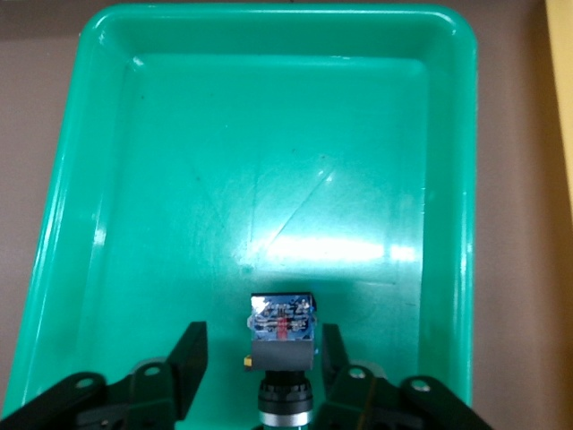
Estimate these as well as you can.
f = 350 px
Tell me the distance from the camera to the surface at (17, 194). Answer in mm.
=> Somewhere near 244 mm.
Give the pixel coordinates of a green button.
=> I'd need a view that shows the green button, and this one doesn't.
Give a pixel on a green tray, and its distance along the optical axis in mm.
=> (269, 134), 231 mm
